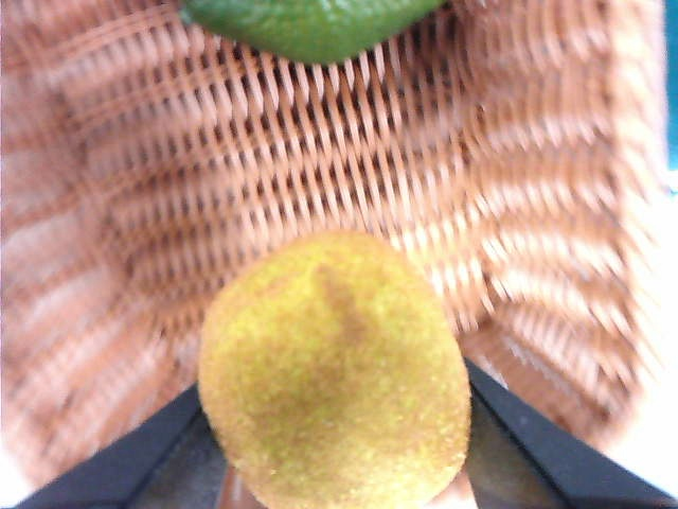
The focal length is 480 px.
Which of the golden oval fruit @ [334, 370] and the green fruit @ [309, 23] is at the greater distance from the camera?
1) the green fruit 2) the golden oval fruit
1) the green fruit
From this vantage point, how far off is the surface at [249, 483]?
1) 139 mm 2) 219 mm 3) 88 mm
3) 88 mm
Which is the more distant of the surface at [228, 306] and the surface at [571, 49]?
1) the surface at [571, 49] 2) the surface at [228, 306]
1) the surface at [571, 49]
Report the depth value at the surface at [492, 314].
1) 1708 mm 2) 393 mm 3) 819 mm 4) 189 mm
4) 189 mm
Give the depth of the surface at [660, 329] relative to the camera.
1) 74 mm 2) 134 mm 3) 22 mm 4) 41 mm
2) 134 mm
